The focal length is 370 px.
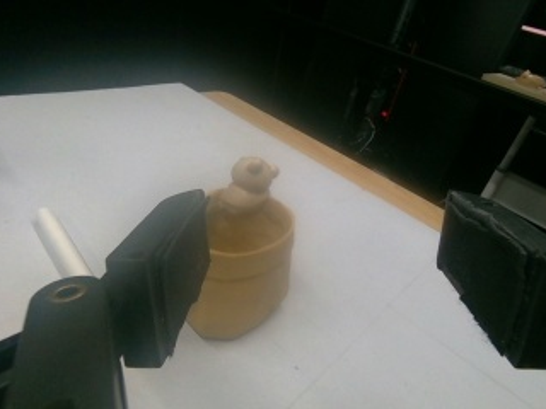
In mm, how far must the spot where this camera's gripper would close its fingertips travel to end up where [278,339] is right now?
168

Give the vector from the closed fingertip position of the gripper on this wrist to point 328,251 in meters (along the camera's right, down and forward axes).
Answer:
(0.037, 0.037, 0.233)

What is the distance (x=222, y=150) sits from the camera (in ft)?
1.56

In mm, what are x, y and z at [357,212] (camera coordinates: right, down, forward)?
(95, 9, 412)

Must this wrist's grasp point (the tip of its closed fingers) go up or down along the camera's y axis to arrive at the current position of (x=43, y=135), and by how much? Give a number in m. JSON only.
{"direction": "up", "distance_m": 0.083}

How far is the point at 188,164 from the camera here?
1.411ft

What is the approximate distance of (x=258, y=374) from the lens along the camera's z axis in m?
0.23

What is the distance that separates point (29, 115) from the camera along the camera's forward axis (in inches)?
18.07

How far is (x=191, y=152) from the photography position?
1.491 ft

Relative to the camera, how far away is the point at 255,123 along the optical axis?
1.952 ft

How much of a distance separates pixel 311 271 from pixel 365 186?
0.708ft

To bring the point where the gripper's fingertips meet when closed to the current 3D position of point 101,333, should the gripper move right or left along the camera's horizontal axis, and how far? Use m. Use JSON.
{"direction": "left", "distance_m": 0.041}

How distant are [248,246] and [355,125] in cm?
181.1

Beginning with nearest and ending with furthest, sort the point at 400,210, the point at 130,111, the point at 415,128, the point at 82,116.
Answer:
the point at 400,210 < the point at 82,116 < the point at 130,111 < the point at 415,128

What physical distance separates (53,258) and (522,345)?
0.965 feet

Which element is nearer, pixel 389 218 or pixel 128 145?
pixel 389 218

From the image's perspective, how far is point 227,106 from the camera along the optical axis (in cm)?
63.0

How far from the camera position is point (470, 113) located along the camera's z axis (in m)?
1.48

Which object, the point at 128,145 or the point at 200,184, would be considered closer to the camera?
the point at 200,184

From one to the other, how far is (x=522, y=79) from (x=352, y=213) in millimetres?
1055

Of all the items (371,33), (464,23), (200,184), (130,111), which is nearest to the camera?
(200,184)

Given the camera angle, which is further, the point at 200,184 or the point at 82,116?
the point at 82,116

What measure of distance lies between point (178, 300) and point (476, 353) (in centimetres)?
27.7

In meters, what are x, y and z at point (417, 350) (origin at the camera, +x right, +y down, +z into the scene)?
(0.106, 0.107, 0.266)

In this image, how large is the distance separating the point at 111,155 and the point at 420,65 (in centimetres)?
98.1

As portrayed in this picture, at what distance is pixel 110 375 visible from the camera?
5.0cm

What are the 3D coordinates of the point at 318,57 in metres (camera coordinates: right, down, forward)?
(0.192, -0.622, 1.550)
